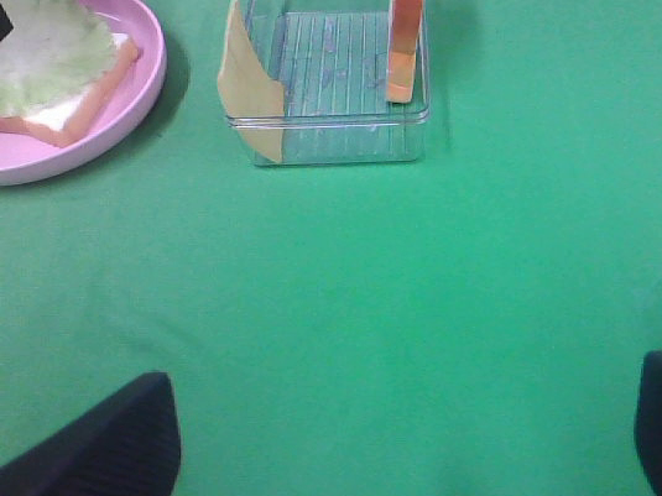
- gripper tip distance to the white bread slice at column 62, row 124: 40.5 cm
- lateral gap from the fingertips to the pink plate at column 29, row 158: 25.1 cm left
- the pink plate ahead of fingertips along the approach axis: 33.6 cm
